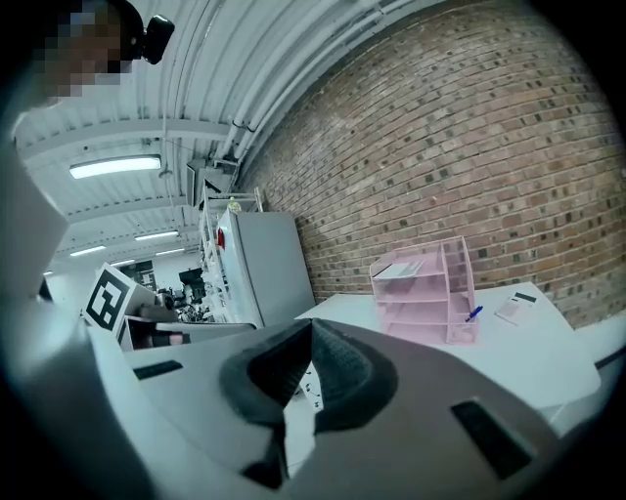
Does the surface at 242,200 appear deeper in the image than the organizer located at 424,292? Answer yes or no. Yes
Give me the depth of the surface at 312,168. Depth: 1044mm.
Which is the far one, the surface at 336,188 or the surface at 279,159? The surface at 279,159 is deeper.
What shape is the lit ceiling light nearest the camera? It is a long, narrow rectangle.
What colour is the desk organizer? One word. Pink
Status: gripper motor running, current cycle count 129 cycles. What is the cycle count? The cycle count is 129 cycles.
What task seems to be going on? Tidying desk items
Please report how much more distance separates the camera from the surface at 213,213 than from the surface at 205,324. Just about 1272mm.
